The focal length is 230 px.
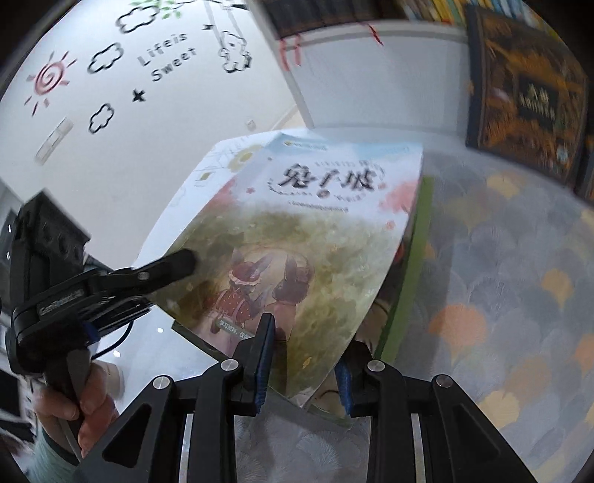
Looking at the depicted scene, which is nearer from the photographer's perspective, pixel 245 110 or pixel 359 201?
pixel 359 201

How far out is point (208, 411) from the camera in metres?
0.052

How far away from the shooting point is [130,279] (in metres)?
0.108

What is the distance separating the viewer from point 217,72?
118.2 centimetres

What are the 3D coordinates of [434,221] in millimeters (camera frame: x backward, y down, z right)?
(-211, -44, 144)

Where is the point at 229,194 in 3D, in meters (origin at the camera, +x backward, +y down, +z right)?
(-0.199, -0.063, -0.064)

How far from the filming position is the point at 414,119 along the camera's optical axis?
0.929 ft

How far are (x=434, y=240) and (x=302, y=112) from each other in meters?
0.337

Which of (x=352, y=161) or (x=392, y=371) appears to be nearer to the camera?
(x=392, y=371)

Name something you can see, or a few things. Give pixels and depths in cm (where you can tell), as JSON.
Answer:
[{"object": "picture book", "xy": [297, 242], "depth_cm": 15.4}, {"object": "counter", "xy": [501, 297]}, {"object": "green book", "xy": [416, 268], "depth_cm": 15.9}]

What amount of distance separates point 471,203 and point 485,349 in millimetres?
164

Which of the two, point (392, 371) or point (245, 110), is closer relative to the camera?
point (392, 371)

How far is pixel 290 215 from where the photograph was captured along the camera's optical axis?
171 mm

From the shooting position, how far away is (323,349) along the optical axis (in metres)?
0.107

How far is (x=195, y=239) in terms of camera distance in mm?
173

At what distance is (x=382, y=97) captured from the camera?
27.5cm

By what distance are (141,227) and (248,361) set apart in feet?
4.593

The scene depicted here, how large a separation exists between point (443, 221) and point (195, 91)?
5.487 ft
